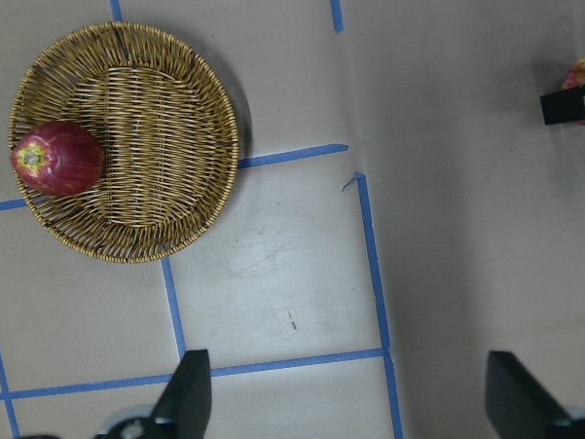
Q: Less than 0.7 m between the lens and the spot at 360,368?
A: yep
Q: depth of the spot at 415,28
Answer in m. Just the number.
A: 0.473
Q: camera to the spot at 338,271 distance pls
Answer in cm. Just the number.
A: 51.0
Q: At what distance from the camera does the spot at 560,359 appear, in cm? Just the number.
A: 49.4
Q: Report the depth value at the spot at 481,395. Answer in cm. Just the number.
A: 50.8
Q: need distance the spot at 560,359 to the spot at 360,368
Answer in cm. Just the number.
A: 22.0
